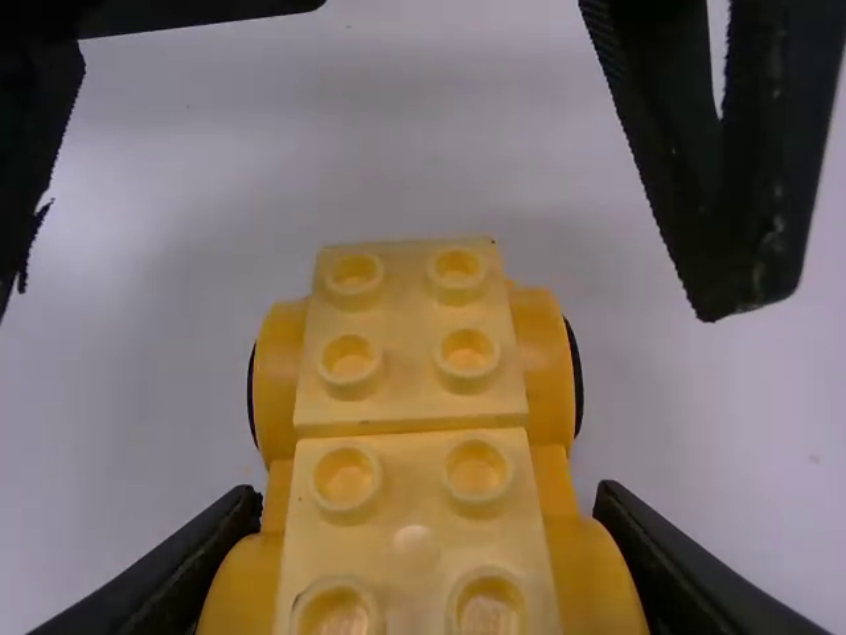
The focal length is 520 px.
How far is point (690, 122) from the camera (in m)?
0.075
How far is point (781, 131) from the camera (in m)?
0.053
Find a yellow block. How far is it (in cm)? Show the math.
Position in the image: (415, 528)
Edges: (286, 531), (542, 531)
Size in pixels = 542 - 286 = 256 px
Physical size ~ 3.1 cm
Distance from the camera = focal length * physical size / size in pixels = 520 * 3.1 / 256 = 6.3 cm
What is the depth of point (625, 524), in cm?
7.8
